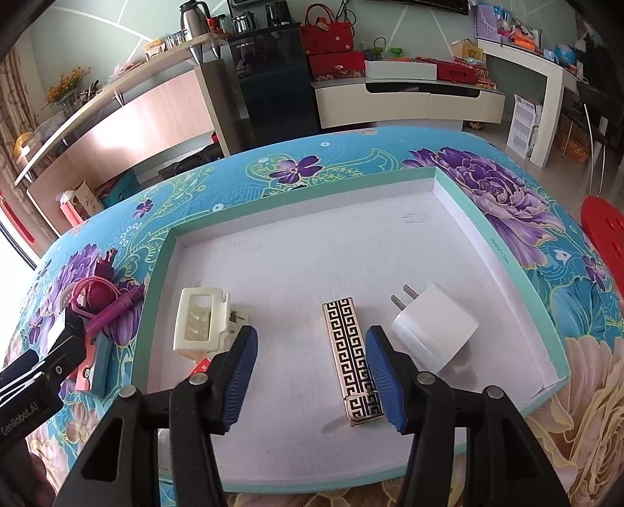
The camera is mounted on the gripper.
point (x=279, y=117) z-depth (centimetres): 108
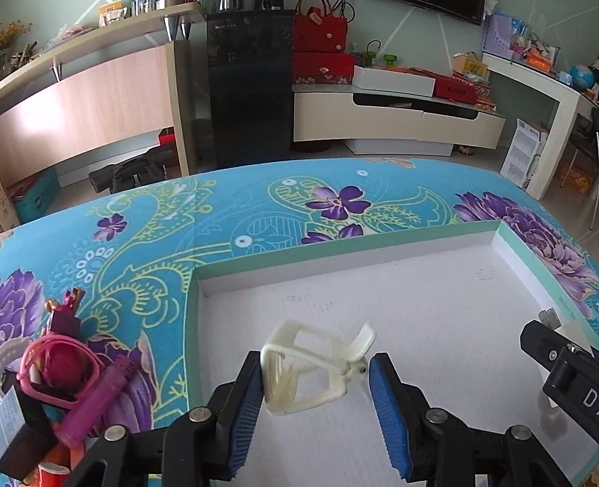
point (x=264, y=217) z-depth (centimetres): 28
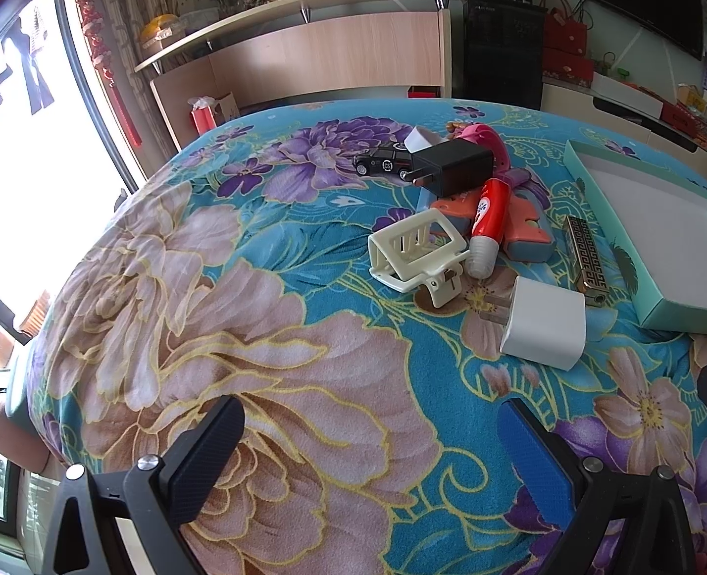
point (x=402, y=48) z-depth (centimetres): 107
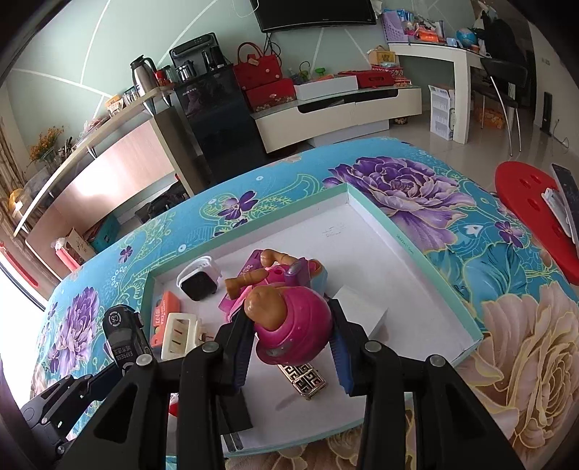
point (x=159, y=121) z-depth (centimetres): 72
